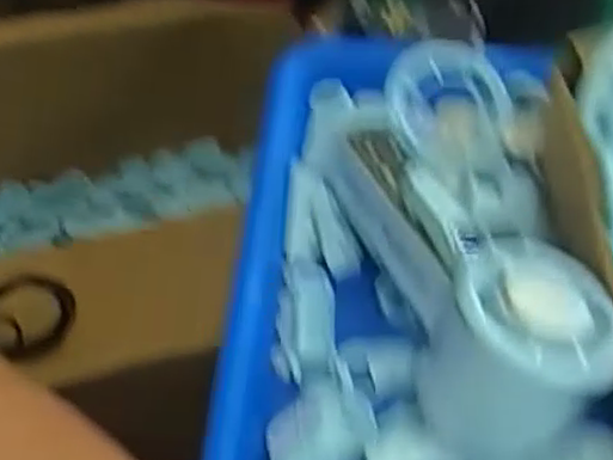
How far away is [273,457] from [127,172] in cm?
64.4

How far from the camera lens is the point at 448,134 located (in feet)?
1.323

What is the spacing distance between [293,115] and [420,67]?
66mm

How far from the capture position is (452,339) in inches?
12.56

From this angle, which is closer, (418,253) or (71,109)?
(418,253)

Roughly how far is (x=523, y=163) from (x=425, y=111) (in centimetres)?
5.5

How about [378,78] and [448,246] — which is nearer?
[448,246]

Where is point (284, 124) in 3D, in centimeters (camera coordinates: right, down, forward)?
(-1.0, -5.0, 39.1)

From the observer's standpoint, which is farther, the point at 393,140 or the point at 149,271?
the point at 149,271

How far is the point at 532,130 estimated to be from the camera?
389 mm

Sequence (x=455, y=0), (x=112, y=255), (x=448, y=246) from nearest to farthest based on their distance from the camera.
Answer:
(x=448, y=246), (x=455, y=0), (x=112, y=255)

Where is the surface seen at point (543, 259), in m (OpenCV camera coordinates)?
(0.084, 0.011, 0.291)

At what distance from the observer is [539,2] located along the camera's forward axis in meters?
0.548

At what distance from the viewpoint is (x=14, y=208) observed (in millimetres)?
863

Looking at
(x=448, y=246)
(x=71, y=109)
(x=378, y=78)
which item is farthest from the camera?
(x=71, y=109)

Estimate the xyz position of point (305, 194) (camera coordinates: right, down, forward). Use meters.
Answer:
(-0.001, -0.016, 0.366)

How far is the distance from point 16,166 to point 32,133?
4.7cm

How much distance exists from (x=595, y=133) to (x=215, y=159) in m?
0.621

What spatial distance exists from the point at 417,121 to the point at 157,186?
1.830ft

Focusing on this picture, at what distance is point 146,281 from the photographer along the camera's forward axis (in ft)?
2.517

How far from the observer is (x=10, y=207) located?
86.2 cm

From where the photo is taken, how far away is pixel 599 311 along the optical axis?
278mm

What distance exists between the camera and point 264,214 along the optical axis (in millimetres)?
363
